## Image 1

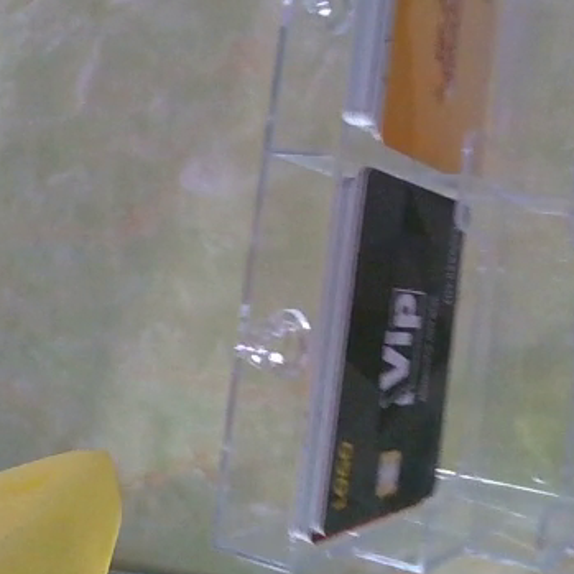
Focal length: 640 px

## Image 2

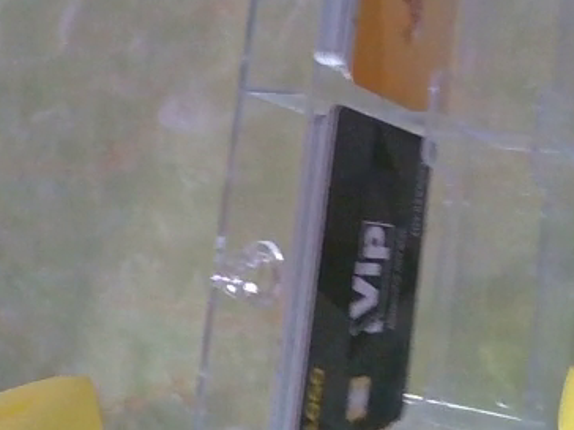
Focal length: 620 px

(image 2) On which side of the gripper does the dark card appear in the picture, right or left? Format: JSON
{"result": "right"}
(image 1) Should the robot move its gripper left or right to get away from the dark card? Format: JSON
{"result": "left"}
